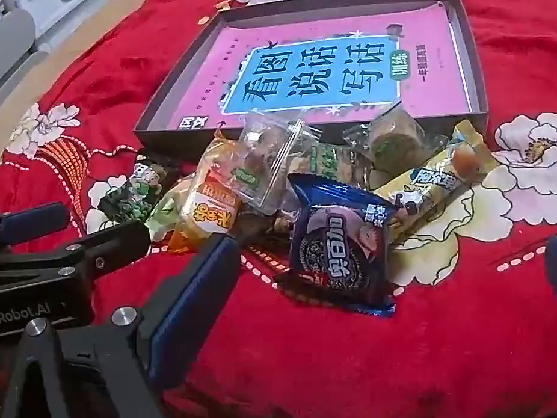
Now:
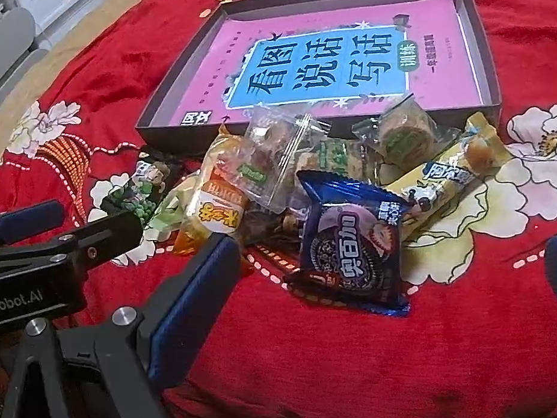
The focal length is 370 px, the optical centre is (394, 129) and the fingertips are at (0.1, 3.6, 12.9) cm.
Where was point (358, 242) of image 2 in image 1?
[346, 243]
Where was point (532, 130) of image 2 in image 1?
[519, 137]
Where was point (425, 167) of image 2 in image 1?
[412, 172]
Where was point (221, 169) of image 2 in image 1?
[215, 172]
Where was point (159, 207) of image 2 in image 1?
[155, 208]
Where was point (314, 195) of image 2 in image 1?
[303, 198]
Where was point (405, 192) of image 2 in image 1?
[392, 196]
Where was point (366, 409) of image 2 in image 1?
[353, 409]
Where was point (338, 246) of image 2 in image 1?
[326, 246]
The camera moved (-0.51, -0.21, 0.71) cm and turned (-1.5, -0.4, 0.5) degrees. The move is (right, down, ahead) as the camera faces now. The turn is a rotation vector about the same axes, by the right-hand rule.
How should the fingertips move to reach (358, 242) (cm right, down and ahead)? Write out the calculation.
Match in image 1: (346, 243)
Lens distortion: small
Corrected for the turn = (346, 243) rotated by (1.5, 0.4, -0.5) degrees = (350, 233)
Parallax in y = 233 − 242 = -9 px, too small to triangulate
Estimated depth ≈ 17.8 cm
Right of the camera ≈ -1.8 cm
Down from the camera ≈ 5.7 cm
From the fingertips = (right, down, depth) − fingertips = (-1.8, 5.7, 17.8) − (0.1, 3.6, 12.9) = (-1.9, 2.1, 4.9) cm
Between the fingers? no
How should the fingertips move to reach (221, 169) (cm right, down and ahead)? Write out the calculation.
Match in image 1: (215, 172)
Lens distortion: too large to triangulate
Estimated depth ≈ 21.4 cm
Right of the camera ≈ -10.9 cm
Down from the camera ≈ 2.6 cm
From the fingertips = (right, down, depth) − fingertips = (-10.9, 2.6, 21.4) − (0.1, 3.6, 12.9) = (-11.0, -1.0, 8.5) cm
Between the fingers? no
